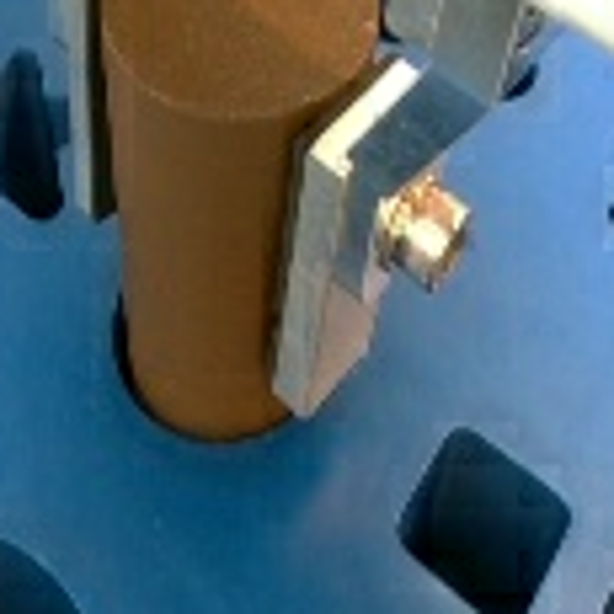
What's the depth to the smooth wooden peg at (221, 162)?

0.120 meters

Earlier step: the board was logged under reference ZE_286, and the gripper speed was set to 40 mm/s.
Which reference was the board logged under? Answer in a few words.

ZE_286

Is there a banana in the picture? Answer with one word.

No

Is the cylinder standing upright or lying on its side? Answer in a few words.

Standing upright

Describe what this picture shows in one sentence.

A brown cylinder sits in a round hole in a blue board, with metal gripper jaws on either side of it and another, angular hole nearby.

